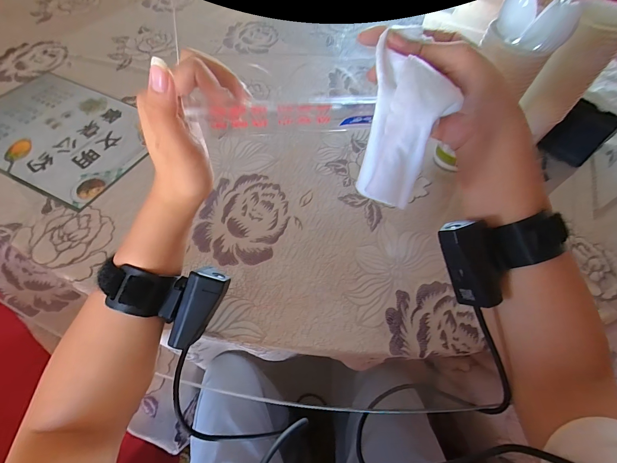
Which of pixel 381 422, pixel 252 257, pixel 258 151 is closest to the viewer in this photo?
pixel 252 257

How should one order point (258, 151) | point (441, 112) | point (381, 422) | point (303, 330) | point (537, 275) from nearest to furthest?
point (441, 112) < point (537, 275) < point (303, 330) < point (258, 151) < point (381, 422)

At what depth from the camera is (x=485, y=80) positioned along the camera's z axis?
0.762 ft

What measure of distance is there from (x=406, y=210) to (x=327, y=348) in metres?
0.213

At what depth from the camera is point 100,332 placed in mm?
235

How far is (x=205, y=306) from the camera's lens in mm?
267

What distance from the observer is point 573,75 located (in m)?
0.352

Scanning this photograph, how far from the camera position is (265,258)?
0.366m

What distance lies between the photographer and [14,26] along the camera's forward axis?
642 mm

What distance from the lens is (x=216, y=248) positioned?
369mm

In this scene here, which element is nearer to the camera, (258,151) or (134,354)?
(134,354)

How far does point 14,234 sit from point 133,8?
62.6cm

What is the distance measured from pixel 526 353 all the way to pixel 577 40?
325 mm

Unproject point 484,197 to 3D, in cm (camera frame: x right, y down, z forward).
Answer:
(14.6, -2.9, 25.8)

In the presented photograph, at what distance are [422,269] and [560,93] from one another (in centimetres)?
26.8

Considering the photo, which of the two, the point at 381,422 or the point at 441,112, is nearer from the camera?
the point at 441,112

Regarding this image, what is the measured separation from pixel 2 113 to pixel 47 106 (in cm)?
6.0

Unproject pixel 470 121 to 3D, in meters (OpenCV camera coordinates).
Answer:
(0.128, -0.088, 0.247)

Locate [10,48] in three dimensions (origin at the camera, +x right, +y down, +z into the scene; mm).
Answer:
(-573, -352, 598)

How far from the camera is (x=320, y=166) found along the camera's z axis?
1.468 ft

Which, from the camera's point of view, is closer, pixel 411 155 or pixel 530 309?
pixel 411 155

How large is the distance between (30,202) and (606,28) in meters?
0.676

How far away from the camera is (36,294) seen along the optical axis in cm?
50.3
